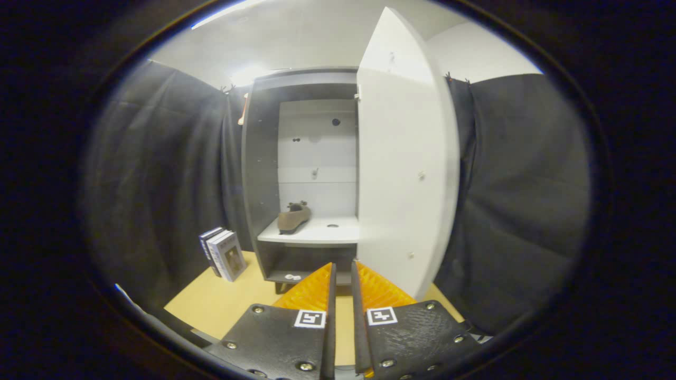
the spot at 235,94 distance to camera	80 cm
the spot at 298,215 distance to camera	57 cm
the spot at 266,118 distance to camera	54 cm
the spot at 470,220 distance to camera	79 cm
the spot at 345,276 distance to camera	58 cm
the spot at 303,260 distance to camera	67 cm
